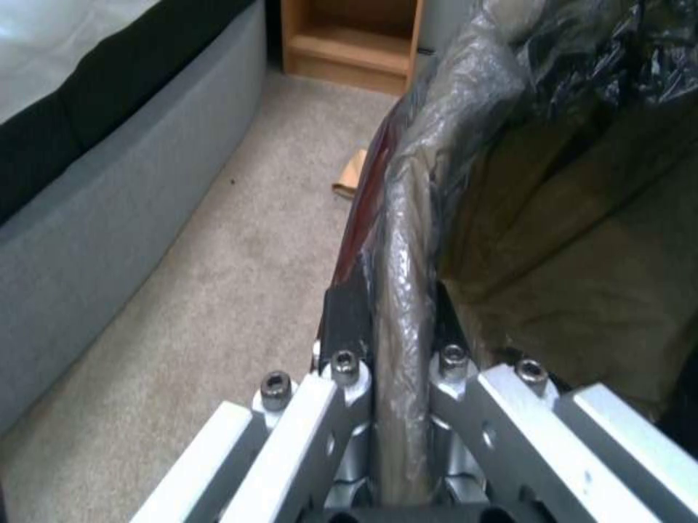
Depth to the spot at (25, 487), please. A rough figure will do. The camera is 0.42 m from the spot at (25, 487).
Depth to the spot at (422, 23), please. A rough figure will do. The camera is 1.20 m from the spot at (422, 23).
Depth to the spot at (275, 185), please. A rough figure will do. The camera is 0.78 m from the spot at (275, 185).
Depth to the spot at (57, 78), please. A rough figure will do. The camera is 0.40 m from the spot at (57, 78).
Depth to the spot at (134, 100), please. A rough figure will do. The camera is 0.55 m from the spot at (134, 100).
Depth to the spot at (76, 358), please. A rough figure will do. The camera is 0.51 m from the spot at (76, 358).
